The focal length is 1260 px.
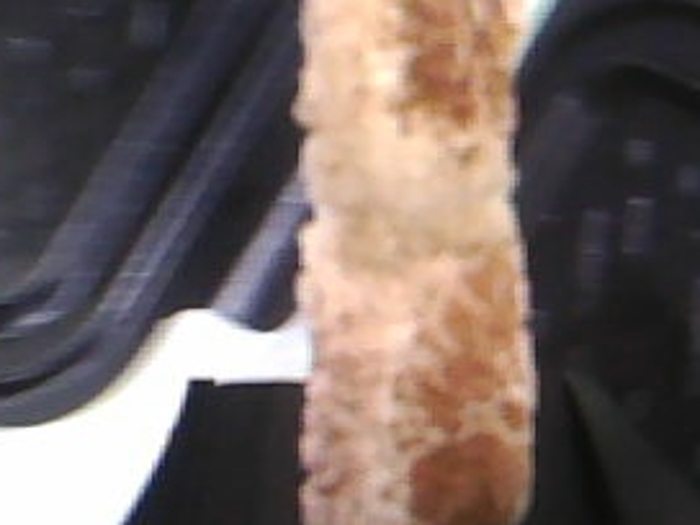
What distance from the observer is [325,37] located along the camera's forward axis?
3.98 inches

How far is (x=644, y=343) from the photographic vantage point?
20.0 cm

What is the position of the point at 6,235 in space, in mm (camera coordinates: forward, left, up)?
(224, 60, 5)

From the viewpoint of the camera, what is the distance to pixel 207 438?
122 mm

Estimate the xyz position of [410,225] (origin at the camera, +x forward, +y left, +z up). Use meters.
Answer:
(0.100, -0.005, 0.003)

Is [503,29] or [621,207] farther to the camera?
[621,207]

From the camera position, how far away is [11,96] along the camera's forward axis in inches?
8.40

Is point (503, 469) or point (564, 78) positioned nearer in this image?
point (503, 469)

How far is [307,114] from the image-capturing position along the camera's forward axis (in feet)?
0.340

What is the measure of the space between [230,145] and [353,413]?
132 millimetres

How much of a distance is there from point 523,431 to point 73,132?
0.135 meters

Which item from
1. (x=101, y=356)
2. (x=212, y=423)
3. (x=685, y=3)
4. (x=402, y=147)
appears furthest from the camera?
(x=101, y=356)

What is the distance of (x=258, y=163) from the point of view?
23.1 centimetres

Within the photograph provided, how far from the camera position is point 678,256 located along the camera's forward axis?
0.657 ft

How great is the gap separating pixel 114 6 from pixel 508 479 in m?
0.134

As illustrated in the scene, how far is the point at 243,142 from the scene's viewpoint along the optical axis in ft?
0.752

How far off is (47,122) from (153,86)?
0.75 inches

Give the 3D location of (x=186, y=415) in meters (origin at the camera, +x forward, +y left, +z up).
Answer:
(0.125, 0.016, -0.015)

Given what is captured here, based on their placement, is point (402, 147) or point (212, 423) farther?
point (212, 423)

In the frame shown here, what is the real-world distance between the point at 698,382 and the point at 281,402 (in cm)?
8.9

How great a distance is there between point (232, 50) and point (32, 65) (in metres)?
0.035

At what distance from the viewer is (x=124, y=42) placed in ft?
0.713

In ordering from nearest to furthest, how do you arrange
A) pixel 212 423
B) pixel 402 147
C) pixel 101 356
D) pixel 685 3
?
pixel 402 147 → pixel 212 423 → pixel 685 3 → pixel 101 356
